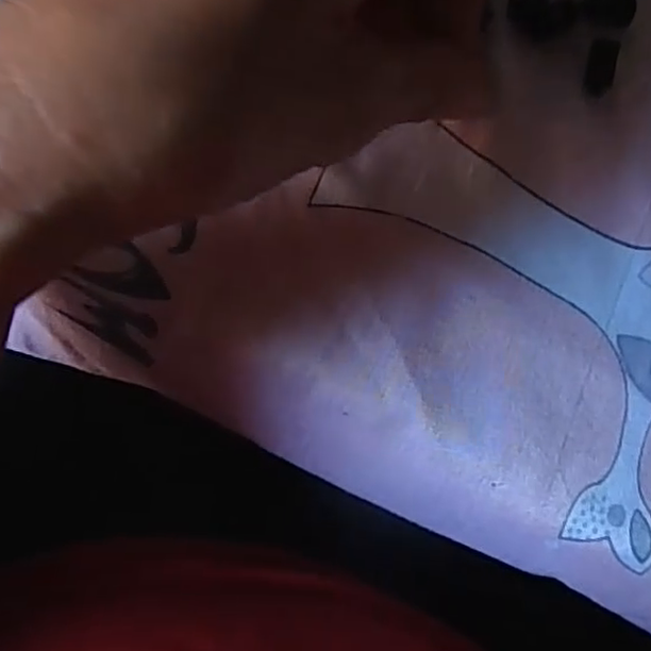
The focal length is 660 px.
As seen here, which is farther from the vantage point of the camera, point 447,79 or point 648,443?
point 648,443

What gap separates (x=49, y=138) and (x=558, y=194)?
14.4 centimetres

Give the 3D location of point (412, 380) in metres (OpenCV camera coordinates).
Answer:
(0.027, 0.015, 0.197)

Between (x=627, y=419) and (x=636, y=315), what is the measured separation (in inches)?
1.28

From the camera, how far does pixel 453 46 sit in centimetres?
16.5

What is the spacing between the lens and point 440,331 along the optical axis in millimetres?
196

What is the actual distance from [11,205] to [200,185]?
31 millimetres

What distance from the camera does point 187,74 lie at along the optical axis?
11.4cm

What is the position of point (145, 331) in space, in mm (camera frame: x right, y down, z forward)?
(-53, 1, 204)

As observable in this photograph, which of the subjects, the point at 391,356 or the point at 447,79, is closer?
the point at 447,79

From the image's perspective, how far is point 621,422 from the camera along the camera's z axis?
201mm

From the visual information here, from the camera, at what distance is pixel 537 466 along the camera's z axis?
20.1cm

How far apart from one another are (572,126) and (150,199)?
134mm

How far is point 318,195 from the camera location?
0.19 metres

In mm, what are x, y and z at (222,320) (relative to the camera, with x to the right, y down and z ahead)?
(-29, -2, 194)

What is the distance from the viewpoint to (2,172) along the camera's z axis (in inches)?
4.42

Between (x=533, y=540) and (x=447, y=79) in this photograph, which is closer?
(x=447, y=79)

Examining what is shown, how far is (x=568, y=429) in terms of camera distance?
200 mm

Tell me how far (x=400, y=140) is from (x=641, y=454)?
0.12 metres

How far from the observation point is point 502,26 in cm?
18.8

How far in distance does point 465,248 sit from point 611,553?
10.6cm
